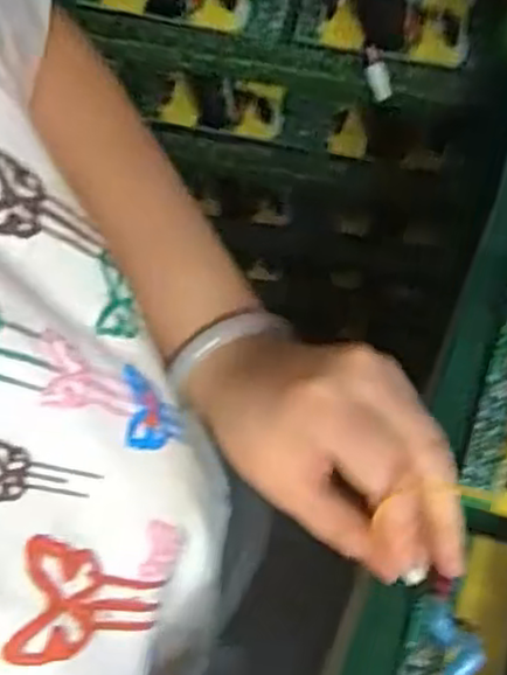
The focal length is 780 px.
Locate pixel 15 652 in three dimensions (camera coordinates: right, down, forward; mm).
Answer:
(-74, 99, 247)

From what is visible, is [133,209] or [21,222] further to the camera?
[133,209]

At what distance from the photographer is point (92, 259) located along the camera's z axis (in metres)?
0.29

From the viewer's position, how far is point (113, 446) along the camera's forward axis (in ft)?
0.92

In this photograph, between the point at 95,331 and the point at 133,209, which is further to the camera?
the point at 133,209

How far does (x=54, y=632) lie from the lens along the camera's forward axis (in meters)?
0.26

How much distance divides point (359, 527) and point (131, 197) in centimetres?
18.2

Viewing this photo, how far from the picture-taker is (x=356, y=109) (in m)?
0.67

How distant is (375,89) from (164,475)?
13.70 inches

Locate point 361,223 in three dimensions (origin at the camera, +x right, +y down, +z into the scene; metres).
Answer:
(0.108, -0.105, 0.785)

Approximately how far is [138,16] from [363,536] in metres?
0.42

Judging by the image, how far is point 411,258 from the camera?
2.591 ft

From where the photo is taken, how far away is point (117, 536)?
10.95 inches

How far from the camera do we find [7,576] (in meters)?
0.25

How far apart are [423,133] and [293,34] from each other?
137 millimetres

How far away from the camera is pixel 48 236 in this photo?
0.903 ft

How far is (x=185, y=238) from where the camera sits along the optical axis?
0.39 metres

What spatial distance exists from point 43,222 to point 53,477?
3.15 inches

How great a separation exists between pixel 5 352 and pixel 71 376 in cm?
2.4

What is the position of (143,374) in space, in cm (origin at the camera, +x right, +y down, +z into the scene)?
(-3.9, 1.6, 30.0)
